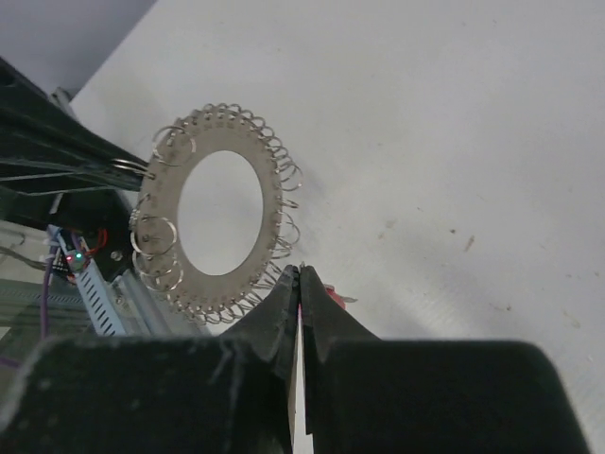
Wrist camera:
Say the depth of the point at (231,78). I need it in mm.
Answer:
~470 mm
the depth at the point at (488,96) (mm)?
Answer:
~328 mm
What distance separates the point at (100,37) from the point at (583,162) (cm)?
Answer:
~72.4 cm
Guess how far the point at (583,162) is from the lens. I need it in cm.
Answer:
~28.2 cm
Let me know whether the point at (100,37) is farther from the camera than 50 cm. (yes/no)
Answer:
Yes
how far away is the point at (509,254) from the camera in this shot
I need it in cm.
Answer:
~28.5 cm
